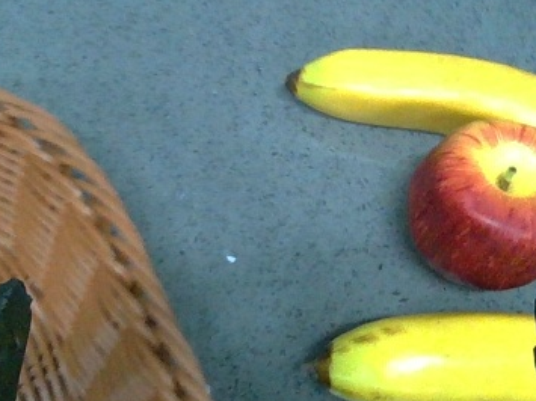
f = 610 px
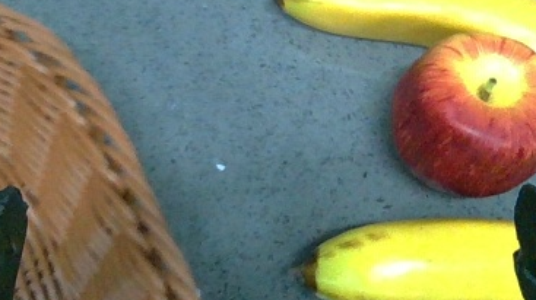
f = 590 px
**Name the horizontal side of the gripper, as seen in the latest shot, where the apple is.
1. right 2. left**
1

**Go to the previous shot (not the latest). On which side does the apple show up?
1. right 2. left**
1

